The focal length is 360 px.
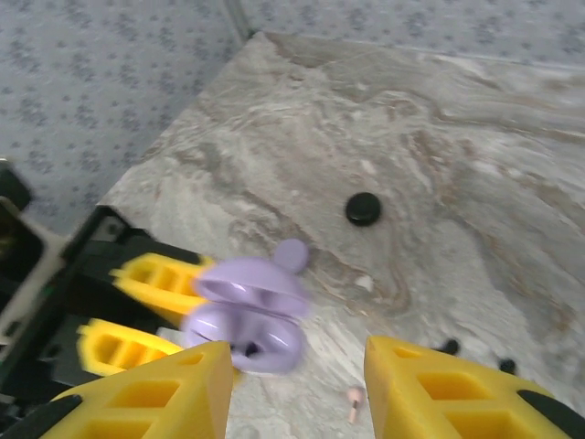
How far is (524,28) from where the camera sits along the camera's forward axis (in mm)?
512

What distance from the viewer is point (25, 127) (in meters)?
0.600

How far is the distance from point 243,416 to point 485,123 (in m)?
0.492

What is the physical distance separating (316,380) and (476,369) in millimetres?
355

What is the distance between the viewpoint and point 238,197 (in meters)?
0.571

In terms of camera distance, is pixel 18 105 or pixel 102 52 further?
pixel 102 52

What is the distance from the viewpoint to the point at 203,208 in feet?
1.909

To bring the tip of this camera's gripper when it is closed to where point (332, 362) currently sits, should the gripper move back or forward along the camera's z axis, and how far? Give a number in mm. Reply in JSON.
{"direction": "forward", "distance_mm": 305}

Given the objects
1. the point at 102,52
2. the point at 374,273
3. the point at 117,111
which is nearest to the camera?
the point at 374,273

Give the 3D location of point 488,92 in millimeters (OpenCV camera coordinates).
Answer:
(288, -187, 524)

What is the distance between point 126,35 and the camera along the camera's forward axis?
671 millimetres

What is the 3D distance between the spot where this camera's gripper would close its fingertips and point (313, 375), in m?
0.335

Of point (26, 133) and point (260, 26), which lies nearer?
point (26, 133)

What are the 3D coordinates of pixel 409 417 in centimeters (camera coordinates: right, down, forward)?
(2.0, 3.4, 6.0)

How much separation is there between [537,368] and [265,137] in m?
0.493

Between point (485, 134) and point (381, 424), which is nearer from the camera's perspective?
point (381, 424)

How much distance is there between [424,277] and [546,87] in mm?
336

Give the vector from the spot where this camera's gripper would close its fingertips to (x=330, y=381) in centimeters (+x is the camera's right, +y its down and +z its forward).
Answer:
(3.8, 14.2, 29.5)

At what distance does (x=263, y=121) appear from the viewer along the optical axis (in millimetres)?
649

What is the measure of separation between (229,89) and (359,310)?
53.3cm

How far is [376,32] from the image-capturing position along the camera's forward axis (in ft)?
2.178

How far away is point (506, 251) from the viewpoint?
401 millimetres

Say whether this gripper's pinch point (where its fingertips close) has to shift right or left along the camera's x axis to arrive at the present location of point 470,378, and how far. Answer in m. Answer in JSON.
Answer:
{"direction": "right", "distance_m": 0.033}

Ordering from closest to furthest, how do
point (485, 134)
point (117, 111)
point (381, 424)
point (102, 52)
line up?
point (381, 424)
point (485, 134)
point (102, 52)
point (117, 111)

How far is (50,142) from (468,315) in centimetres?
71.9

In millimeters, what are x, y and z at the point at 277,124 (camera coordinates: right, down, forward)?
(-30, -166, 631)

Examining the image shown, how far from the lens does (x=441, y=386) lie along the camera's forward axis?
0.072 m
